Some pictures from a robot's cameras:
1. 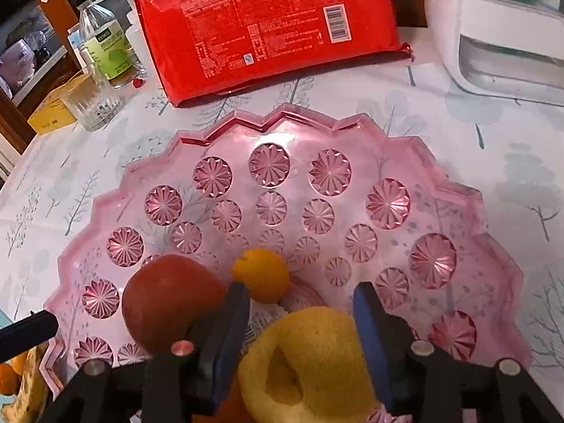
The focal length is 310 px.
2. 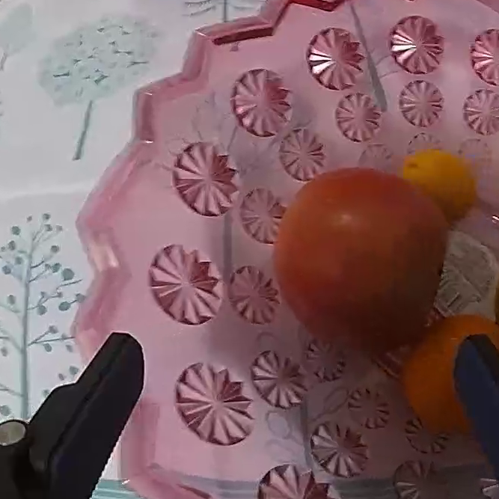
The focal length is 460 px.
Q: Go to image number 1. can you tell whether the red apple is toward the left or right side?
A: left
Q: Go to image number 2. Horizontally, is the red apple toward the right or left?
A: right
